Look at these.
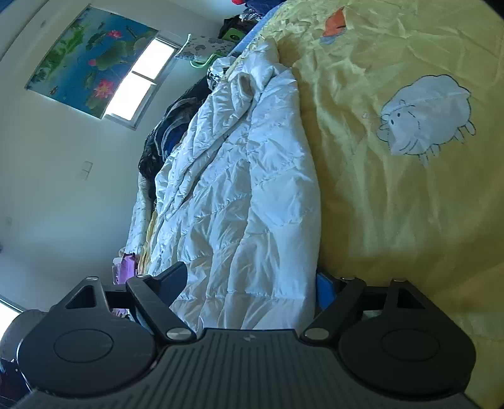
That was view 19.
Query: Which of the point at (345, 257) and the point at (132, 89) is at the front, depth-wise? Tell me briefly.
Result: the point at (345, 257)
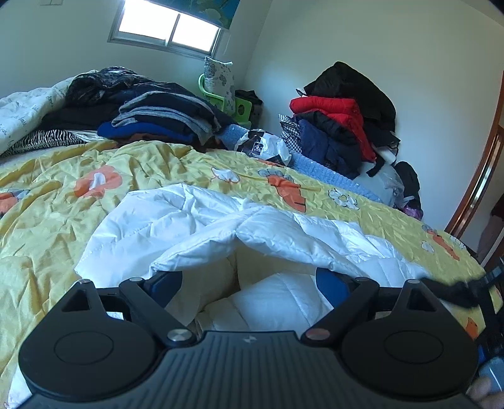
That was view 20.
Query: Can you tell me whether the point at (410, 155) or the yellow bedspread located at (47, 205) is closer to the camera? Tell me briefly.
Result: The yellow bedspread located at (47, 205) is closer to the camera.
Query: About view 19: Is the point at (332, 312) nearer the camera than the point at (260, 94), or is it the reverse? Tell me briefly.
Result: Going with the point at (332, 312).
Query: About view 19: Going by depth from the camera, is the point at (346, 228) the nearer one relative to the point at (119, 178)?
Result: yes
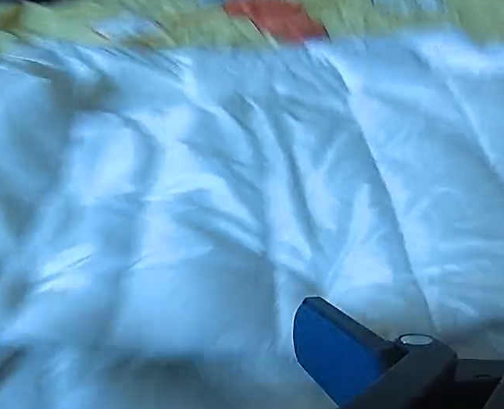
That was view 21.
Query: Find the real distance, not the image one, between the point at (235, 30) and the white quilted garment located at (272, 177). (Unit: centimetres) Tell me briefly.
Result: About 30 cm apart.
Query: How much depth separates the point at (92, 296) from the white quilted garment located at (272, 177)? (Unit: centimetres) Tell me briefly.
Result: by 5 cm
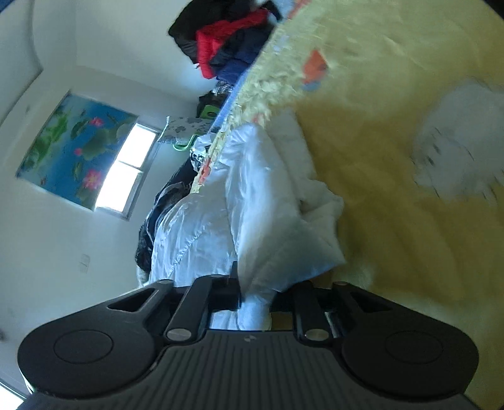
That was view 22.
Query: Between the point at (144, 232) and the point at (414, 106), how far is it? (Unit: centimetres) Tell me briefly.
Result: Roughly 124 cm in a straight line.
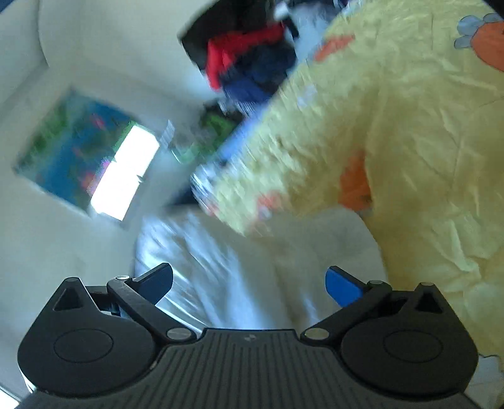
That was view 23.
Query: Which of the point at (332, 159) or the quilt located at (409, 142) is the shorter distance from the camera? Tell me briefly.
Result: Looks like the quilt located at (409, 142).
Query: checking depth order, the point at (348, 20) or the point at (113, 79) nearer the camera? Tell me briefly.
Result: The point at (348, 20) is closest.
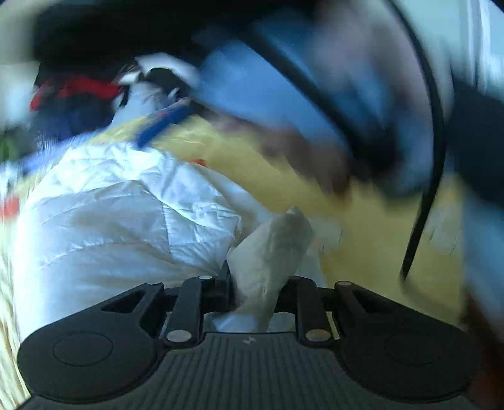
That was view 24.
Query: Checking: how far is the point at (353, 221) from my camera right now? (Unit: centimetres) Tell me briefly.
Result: About 30 cm from the camera.
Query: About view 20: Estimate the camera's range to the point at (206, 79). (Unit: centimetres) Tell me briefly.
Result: 178 cm, roughly.
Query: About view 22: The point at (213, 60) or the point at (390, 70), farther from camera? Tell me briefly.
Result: I think the point at (213, 60).
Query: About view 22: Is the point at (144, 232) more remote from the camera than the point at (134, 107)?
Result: no
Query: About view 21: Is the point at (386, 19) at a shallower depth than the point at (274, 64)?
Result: no
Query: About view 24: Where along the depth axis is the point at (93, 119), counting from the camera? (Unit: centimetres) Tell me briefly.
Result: Looks like 120 cm.
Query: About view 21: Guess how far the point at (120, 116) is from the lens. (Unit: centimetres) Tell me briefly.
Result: Depth: 28 cm.
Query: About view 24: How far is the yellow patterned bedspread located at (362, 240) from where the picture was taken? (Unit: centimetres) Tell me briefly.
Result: About 28 cm from the camera.
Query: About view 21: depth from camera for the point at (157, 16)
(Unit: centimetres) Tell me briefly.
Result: The depth is 53 cm.
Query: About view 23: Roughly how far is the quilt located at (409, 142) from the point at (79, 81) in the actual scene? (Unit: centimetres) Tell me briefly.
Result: Roughly 334 cm in a straight line.
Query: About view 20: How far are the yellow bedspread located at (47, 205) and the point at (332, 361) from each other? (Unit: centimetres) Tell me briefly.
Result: 38 cm
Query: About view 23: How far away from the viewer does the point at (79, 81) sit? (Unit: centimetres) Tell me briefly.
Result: The camera is 207 cm from the point at (79, 81).
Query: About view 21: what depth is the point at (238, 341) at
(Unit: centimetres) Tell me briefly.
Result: I'd say 19 cm.
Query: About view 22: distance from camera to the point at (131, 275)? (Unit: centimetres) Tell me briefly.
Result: 201 cm or so.
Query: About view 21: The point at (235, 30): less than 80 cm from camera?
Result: yes
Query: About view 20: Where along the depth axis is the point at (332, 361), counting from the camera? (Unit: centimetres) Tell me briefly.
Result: It's about 5 cm away.
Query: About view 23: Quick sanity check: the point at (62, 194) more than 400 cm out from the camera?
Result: no
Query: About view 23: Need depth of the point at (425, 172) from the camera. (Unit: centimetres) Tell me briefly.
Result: The camera is 16 cm from the point at (425, 172).
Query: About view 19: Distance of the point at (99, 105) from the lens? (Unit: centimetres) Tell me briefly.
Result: The point at (99, 105) sits about 186 cm away.
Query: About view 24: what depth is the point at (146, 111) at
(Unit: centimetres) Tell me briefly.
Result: 145 cm, roughly.
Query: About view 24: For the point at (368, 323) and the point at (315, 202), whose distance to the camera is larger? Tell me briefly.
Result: The point at (315, 202) lies farther out.
